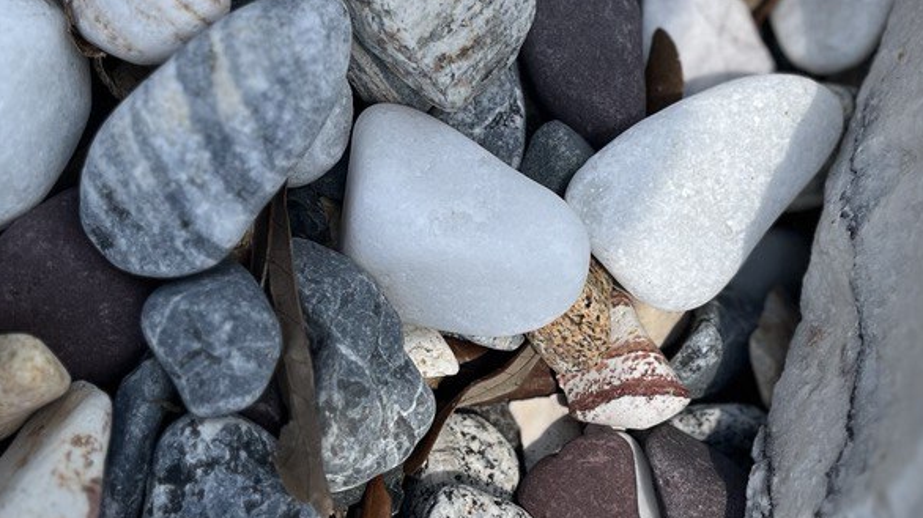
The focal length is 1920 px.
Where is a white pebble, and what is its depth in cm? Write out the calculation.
Location: (703, 185)
Edge pixels: (600, 260), (830, 90)
Size in the image = √((830 - 600)² + (260 - 90)²) = 286 px
Actual size ≈ 4.8 cm
Distance from the camera = focal length × actual size / size in the image = 1920 × 4.8 / 286 = 32.2 cm
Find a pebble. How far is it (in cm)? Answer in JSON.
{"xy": [213, 134], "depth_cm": 27.6}
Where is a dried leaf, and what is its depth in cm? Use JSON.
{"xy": [296, 370], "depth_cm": 28.9}
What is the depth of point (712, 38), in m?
0.347
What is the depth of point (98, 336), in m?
0.286
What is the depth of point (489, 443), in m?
0.320
